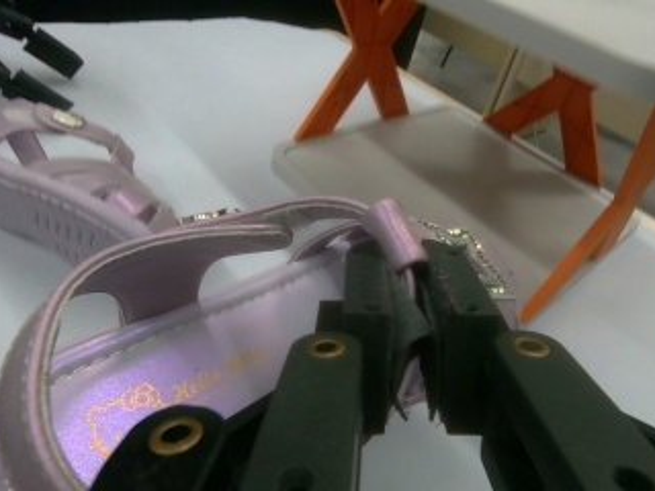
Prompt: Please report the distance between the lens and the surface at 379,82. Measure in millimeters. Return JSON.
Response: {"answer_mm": 407}

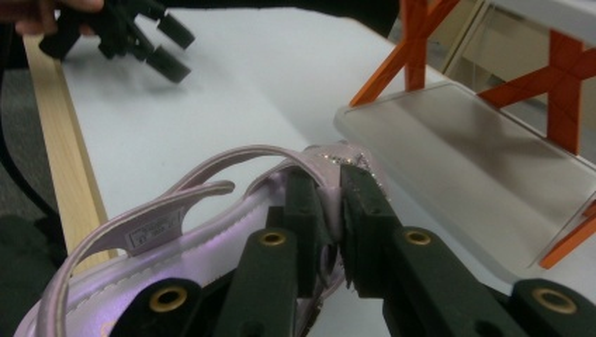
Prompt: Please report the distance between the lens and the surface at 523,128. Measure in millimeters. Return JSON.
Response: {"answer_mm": 411}

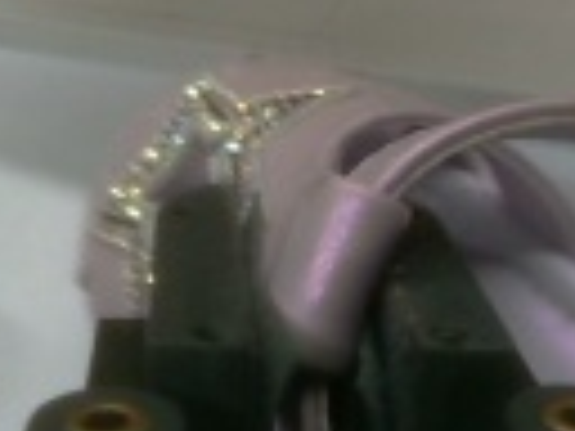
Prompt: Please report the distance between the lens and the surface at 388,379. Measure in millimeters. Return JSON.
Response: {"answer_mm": 82}

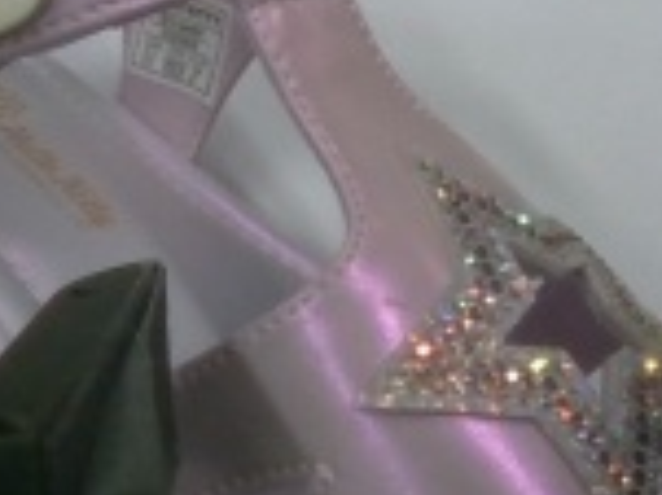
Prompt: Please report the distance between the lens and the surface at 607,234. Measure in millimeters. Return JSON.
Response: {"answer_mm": 177}

